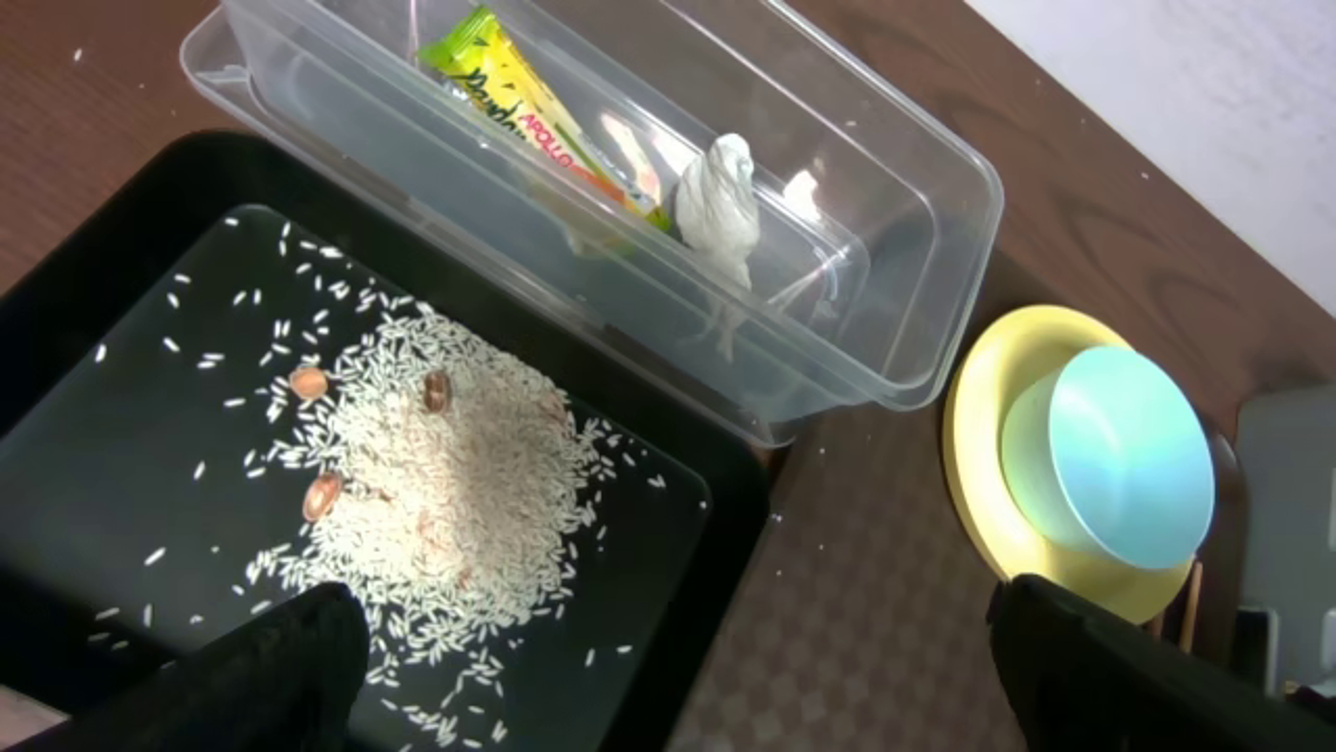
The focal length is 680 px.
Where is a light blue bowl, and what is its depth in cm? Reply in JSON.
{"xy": [1107, 456], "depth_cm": 40.6}
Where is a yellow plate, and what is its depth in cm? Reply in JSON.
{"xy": [1032, 341], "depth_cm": 42.4}
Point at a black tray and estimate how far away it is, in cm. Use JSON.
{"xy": [113, 425], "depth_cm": 25.4}
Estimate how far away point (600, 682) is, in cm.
28.9
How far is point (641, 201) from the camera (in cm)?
34.9
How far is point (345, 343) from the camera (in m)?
0.290
